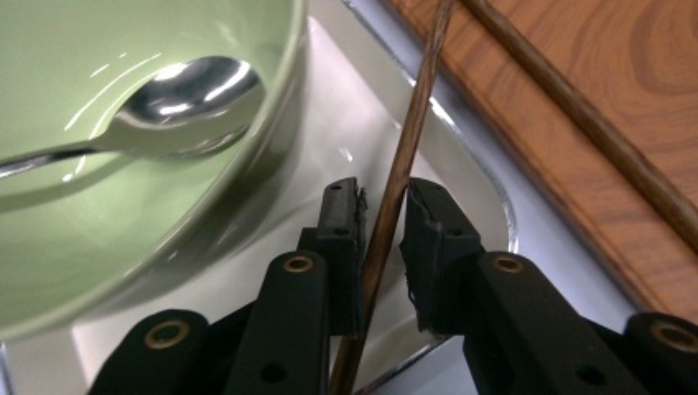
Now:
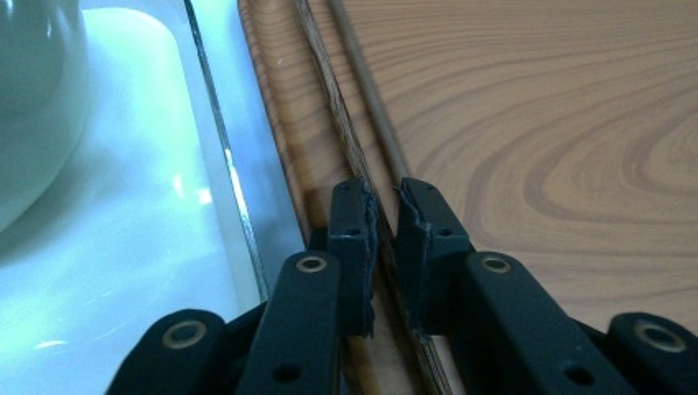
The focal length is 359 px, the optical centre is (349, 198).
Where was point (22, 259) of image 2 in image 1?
[287, 218]
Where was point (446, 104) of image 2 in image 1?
out of view
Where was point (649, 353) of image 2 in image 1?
on the gripper
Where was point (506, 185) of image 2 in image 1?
[671, 33]
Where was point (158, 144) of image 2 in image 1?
[342, 105]
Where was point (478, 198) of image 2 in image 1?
[644, 55]
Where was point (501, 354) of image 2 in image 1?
on the gripper
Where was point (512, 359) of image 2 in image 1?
on the gripper
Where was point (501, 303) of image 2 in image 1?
on the gripper
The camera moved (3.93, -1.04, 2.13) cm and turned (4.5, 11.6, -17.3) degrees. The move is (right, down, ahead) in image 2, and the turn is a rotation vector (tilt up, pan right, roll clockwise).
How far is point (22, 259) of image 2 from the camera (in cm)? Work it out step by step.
Match in image 1: (287, 218)
Lens distortion: small
Corrected for the turn = (287, 218) rotated by (-4.5, -11.6, 17.3) degrees = (201, 216)
Shift in x = 201 - 22 = 179 px
Pixels from centre = 201 - 349 = -148 px
Depth = (focal length * move right - pixels from centre * move ahead) / shift = (359 * 3.93 - (-148) * 2.13) / 179 = (1410.87 - (-315.24)) / 179 = 1726.11 / 179 = 9.6 cm
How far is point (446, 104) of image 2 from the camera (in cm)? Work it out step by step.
Match in image 1: out of view, so can't triangulate
Estimated depth: about 13.4 cm
